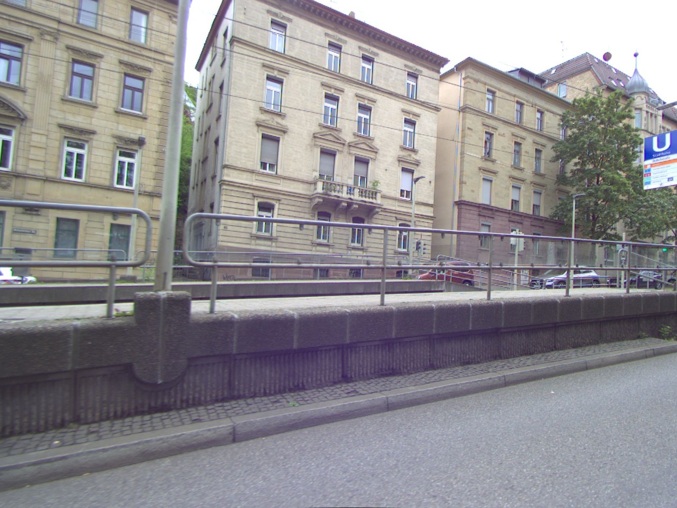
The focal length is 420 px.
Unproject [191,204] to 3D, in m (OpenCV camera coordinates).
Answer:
(-10.44, -3.42, 30.26)

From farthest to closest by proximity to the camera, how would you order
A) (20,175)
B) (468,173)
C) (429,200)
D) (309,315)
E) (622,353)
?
1. (468,173)
2. (429,200)
3. (20,175)
4. (622,353)
5. (309,315)

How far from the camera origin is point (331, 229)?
1001 inches

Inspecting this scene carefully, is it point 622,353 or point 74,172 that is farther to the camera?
point 74,172

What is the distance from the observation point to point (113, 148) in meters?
20.2

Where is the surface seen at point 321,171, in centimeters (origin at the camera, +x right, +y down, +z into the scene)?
(-101, -483, 2554)

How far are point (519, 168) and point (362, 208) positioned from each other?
1579 centimetres

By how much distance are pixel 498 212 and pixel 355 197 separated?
13.7 m

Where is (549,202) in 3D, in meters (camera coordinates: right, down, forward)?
(18.42, -4.31, 35.65)

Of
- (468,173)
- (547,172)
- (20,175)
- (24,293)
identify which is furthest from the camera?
(547,172)

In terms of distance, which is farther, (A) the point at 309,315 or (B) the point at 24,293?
(B) the point at 24,293

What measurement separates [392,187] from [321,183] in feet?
18.7

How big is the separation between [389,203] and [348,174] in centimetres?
351

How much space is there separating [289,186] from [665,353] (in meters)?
20.2

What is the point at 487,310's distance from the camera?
5380 millimetres

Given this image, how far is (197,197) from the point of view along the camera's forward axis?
28.7m

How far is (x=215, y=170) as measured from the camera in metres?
24.2

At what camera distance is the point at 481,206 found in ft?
104

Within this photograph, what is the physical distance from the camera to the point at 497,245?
1277 inches

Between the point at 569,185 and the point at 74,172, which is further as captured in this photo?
the point at 569,185

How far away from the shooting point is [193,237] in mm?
28993

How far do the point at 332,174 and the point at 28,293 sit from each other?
18168 millimetres

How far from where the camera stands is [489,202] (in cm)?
3202
